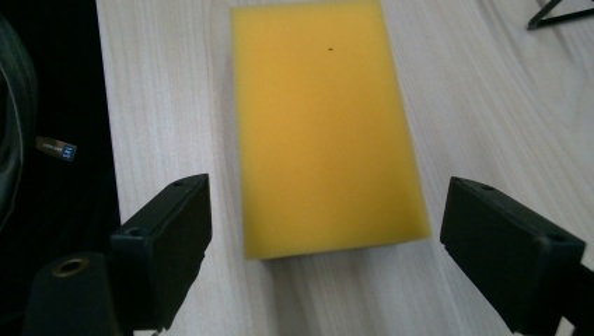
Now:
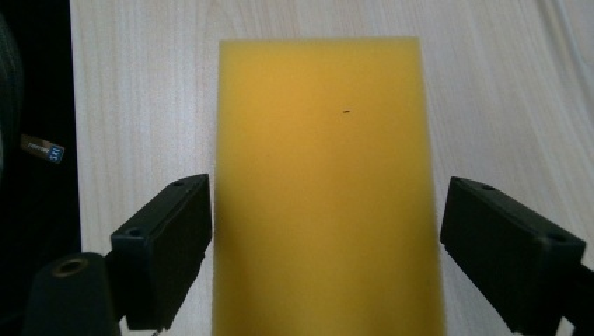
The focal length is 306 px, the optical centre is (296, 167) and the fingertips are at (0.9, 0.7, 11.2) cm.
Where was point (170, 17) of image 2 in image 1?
[180, 7]
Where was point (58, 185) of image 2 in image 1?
[71, 180]
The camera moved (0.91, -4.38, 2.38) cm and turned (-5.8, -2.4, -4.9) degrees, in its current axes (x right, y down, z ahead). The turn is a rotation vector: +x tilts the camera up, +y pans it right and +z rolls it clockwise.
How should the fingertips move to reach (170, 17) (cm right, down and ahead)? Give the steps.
In image 1: (180, 7)
Lens distortion: small
With the camera's turn undone = (180, 7) rotated by (5.8, 2.4, 4.9) degrees = (204, -42)
Shift in y = -42 - 17 = -59 px
Pixels from centre = -42 - 167 = -209 px
Depth = (focal length * move down - pixels from centre * move ahead) / shift = (306 * (-4.38) - (-209) * 2.38) / (-59) = (-1340.28 - (-497.42)) / (-59) = -842.86 / (-59) = 14.3 cm
Right of the camera = (x - centre x) * depth / focal length = (170 - 296) * 14.3 / 306 = -5.9 cm
Down from the camera = (y - centre y) * depth / focal length = (17 - 167) * 14.3 / 306 = -7.0 cm
Offset = (right, down, depth) - fingertips = (-5.9, -7.0, 14.3) - (0.9, 0.7, 11.2) = (-6.8, -7.7, 3.1) cm
Between the fingers? no
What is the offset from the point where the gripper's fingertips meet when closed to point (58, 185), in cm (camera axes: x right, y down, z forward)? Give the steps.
In image 1: (71, 180)
Lens distortion: small
With the camera's turn undone = (71, 180) rotated by (5.8, 2.4, 4.9) degrees = (90, 131)
Shift in y = 131 - 185 = -54 px
Pixels from centre = 131 - 167 = -36 px
Depth = (focal length * move down - pixels from centre * move ahead) / shift = (306 * (-4.38) - (-36) * 2.38) / (-54) = (-1340.28 - (-85.68)) / (-54) = -1254.6 / (-54) = 23.2 cm
Right of the camera: about -18.3 cm
Down from the camera: about 1.4 cm
Offset = (right, down, depth) - fingertips = (-18.3, 1.4, 23.2) - (0.9, 0.7, 11.2) = (-19.2, 0.7, 12.0) cm
Between the fingers? no
